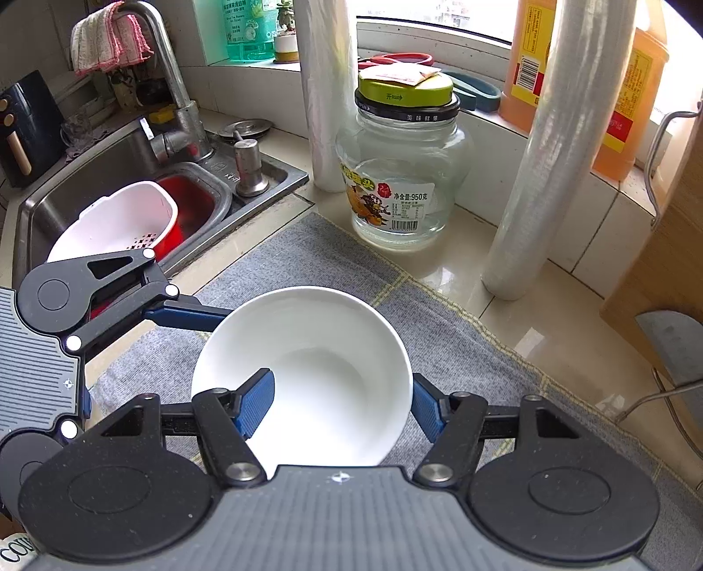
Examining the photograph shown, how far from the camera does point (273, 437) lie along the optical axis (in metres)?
0.15

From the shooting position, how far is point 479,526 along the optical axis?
42mm

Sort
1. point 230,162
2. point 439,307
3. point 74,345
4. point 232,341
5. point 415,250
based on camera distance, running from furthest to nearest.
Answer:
point 230,162 → point 415,250 → point 439,307 → point 232,341 → point 74,345

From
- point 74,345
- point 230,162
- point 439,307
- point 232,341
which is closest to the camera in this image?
point 74,345

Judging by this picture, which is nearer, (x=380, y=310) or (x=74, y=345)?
(x=74, y=345)

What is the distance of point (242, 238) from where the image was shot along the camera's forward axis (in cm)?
31.8

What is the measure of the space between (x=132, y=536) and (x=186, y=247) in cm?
32.7

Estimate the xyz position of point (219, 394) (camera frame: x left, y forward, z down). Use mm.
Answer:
(38, 95, 29)

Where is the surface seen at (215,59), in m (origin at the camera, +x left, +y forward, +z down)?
(0.238, 0.463, -0.458)

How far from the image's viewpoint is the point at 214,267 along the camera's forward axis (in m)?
0.30

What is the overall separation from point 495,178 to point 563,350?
171 millimetres

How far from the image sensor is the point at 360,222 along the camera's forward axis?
0.975ft

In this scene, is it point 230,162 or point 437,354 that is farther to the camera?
point 230,162

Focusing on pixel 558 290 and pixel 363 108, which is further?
pixel 558 290

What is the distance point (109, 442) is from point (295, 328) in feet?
0.37

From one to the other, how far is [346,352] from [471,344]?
117 mm

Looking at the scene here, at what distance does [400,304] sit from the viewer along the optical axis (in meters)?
0.26

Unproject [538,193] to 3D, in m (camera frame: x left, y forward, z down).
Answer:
(-0.131, 0.179, -0.071)

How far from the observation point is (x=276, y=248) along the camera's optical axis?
0.989 feet

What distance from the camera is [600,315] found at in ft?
0.59

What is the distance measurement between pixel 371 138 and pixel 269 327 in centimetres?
16.0

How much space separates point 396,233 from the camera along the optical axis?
27.9 cm

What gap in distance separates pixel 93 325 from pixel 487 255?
0.29 meters
